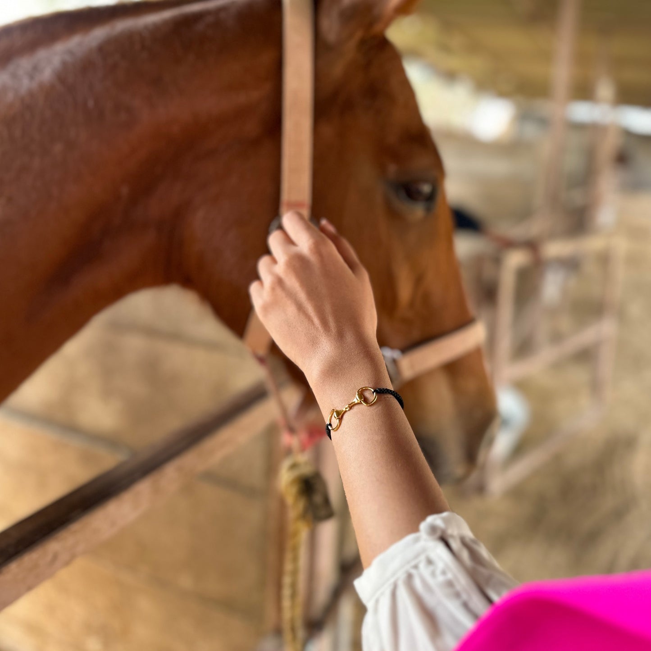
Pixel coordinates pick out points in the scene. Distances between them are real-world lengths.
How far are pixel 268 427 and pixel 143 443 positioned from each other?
1.22ft

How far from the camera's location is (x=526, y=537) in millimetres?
2350

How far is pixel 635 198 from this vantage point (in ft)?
26.0

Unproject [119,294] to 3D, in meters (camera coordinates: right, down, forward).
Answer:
(-0.28, -0.04, 0.79)

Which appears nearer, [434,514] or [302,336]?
[434,514]

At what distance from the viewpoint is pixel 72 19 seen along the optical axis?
2.40ft

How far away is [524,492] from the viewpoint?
266 cm

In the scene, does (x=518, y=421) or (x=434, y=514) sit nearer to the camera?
(x=434, y=514)

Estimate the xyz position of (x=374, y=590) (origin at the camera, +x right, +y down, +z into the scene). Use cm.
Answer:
(3, 17, 36)

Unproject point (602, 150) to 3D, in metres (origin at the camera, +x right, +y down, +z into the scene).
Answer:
(2.38, -1.51, 4.94)

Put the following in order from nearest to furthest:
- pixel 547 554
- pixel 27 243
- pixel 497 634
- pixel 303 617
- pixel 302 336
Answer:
pixel 497 634 < pixel 302 336 < pixel 27 243 < pixel 303 617 < pixel 547 554

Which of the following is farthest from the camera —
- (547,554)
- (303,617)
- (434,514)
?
(547,554)

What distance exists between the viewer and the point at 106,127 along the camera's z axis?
0.69 meters

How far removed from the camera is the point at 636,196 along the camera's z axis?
319 inches

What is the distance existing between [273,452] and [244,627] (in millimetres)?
496

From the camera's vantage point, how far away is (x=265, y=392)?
1.07 metres

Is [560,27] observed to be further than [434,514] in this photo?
Yes

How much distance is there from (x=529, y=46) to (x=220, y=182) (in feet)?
18.6

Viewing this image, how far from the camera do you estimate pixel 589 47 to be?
16.5ft

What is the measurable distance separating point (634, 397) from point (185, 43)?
12.2 ft

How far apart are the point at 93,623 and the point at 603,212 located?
203 inches

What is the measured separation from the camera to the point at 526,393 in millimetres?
3689

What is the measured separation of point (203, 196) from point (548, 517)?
229 centimetres
